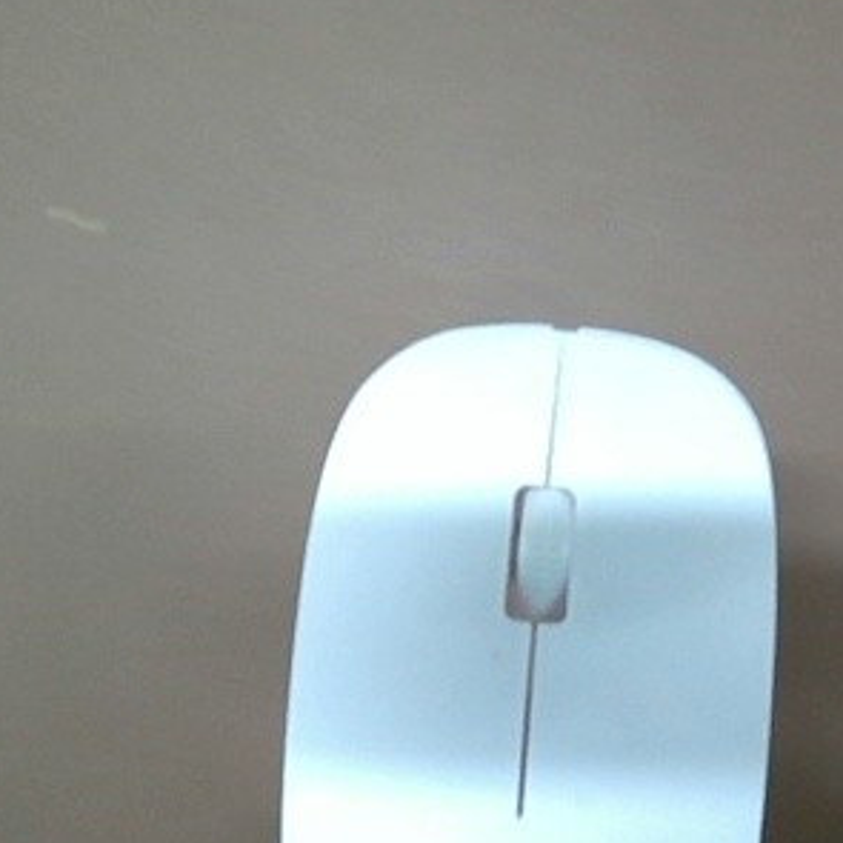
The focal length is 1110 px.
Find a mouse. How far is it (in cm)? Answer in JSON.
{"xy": [530, 704], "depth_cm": 12.9}
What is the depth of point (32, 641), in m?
0.246
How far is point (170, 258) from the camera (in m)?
0.236
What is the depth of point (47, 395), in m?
0.240
